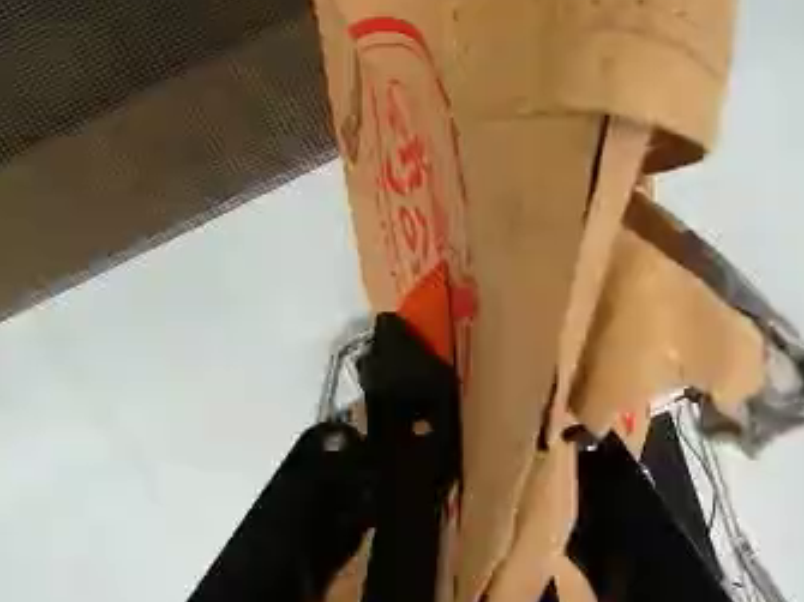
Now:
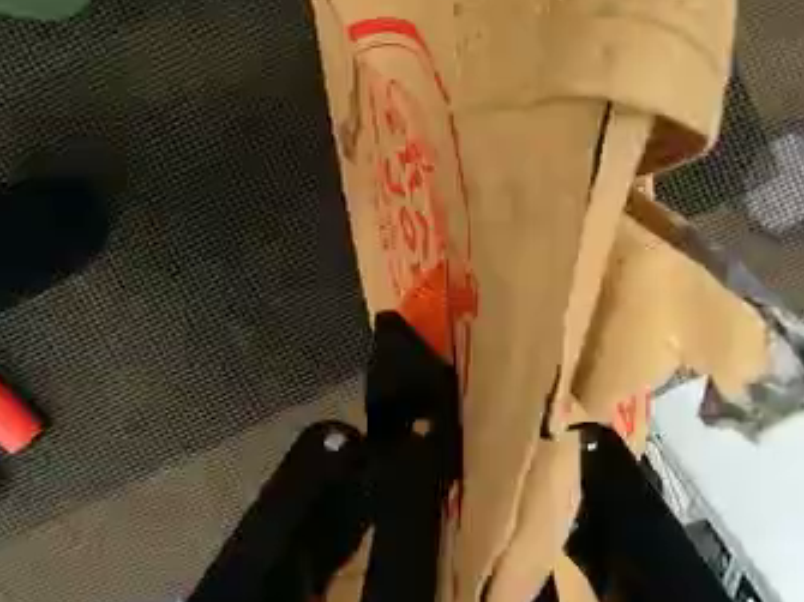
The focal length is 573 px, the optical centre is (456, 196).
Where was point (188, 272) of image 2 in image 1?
out of view
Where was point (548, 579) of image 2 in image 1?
on the gripper
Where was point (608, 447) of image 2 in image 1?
on the gripper
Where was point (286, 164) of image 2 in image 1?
out of view
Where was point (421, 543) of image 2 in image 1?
on the gripper
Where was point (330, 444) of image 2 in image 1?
on the gripper
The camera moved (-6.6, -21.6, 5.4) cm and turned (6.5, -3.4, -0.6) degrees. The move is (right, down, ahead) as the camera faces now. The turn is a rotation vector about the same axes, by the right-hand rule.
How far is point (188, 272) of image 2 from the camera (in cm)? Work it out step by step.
Same point in image 1: out of view, so can't triangulate
Estimated depth ≈ 41.7 cm
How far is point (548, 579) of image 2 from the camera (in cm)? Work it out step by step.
Same point in image 1: it moves with the camera, so can't triangulate
Estimated depth ≈ 9.6 cm
